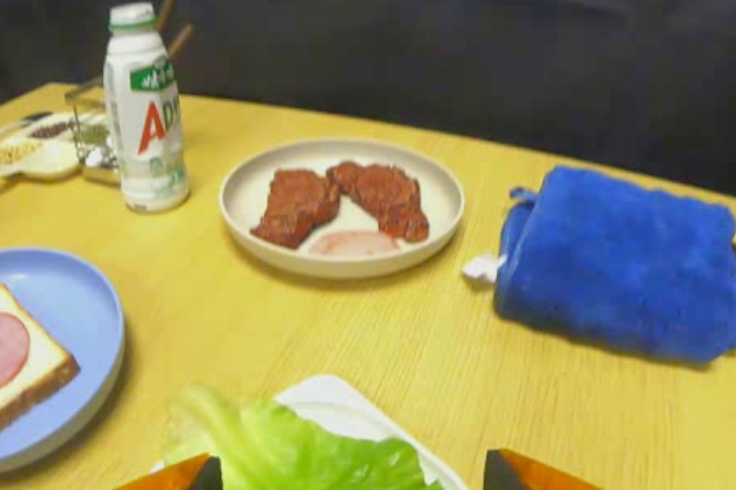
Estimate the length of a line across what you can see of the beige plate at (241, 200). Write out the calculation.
Actual span: about 19.8 cm
Edges: (220, 208), (461, 208)
Span in the image = 461 - 220 = 241 px
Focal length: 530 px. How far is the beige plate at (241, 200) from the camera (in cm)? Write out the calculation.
Depth = focal length * actual span / span in the image = 530 * 19.8 / 241 = 43.5 cm
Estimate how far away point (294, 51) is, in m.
0.676
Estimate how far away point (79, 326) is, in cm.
29.4
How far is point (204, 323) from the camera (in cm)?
32.4
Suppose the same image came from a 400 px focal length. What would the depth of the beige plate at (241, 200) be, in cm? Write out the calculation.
Depth = focal length * actual span / span in the image = 400 * 19.8 / 241 = 32.9 cm
